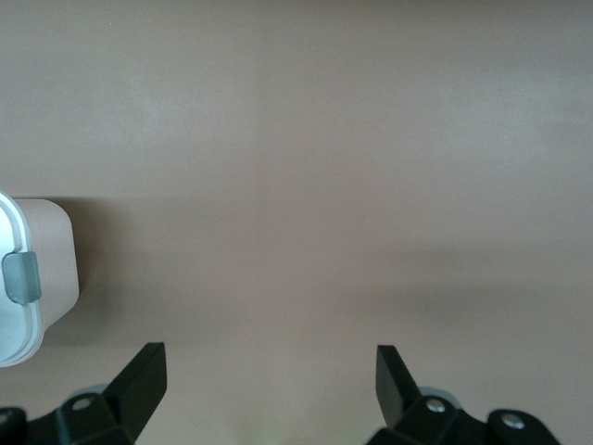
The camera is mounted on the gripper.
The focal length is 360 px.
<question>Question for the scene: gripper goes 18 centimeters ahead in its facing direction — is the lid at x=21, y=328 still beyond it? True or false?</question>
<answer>True.</answer>
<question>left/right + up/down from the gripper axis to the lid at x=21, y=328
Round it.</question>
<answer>Shift 34 centimeters to the left and 10 centimeters down.</answer>
